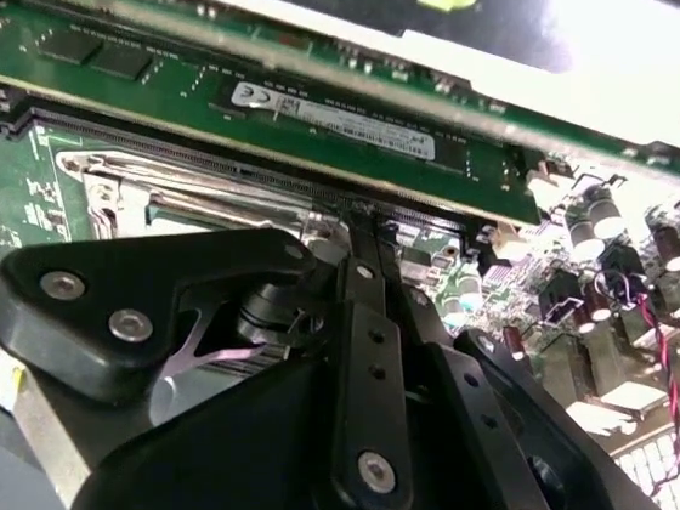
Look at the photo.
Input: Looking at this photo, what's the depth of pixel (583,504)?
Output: 0.084 metres
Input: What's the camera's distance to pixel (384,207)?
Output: 0.146 metres
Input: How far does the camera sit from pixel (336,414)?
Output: 0.068 metres
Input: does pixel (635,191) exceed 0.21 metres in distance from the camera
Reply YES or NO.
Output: NO
